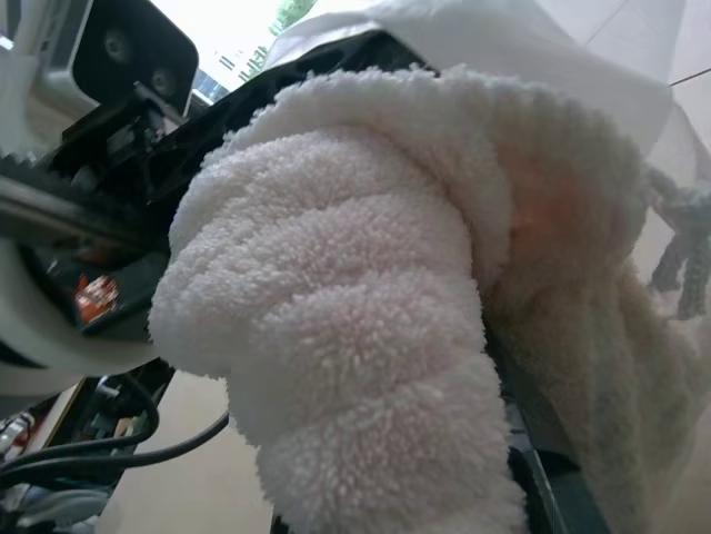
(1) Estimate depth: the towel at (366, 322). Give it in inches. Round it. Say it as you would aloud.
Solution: two inches
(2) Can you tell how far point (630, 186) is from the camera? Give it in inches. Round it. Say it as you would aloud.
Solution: three inches
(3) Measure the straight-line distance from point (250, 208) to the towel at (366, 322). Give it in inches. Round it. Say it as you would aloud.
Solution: one inch
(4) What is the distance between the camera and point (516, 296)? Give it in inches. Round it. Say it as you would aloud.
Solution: three inches
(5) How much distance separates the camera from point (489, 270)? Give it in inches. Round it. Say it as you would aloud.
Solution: three inches
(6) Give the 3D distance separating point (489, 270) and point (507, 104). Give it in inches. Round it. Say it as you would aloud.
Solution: one inch
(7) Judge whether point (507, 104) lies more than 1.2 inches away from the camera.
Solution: yep
